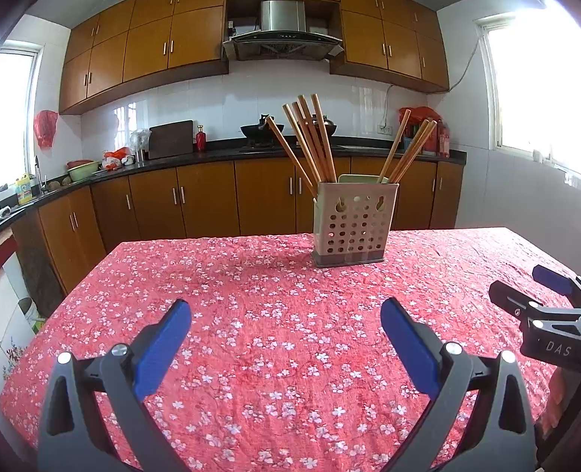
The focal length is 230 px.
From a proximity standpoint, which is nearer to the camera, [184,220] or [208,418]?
[208,418]

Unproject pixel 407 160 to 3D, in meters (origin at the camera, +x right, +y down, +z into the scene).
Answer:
(0.180, -0.116, 0.307)

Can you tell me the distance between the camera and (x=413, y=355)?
7.2cm

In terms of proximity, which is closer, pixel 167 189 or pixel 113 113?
pixel 167 189

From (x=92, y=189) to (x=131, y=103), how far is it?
92.7cm

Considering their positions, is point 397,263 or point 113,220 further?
point 113,220

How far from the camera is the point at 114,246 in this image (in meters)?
1.410

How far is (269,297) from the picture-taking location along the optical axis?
1.023 feet

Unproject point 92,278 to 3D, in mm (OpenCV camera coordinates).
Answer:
(-385, 83, 317)

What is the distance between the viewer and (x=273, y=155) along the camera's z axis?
136.6 centimetres

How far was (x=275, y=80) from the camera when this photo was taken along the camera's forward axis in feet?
5.412

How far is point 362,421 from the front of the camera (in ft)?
0.466

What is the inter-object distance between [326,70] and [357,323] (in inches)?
84.05

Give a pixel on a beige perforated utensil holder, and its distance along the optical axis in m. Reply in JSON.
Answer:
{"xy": [353, 226], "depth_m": 0.361}

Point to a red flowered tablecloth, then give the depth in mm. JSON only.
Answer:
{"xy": [273, 330], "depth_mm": 254}

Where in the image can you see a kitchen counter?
(213, 151)

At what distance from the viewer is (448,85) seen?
1456mm

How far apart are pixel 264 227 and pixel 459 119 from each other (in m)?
2.021

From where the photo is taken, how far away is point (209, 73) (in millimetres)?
1461

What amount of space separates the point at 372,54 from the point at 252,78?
102.9 cm
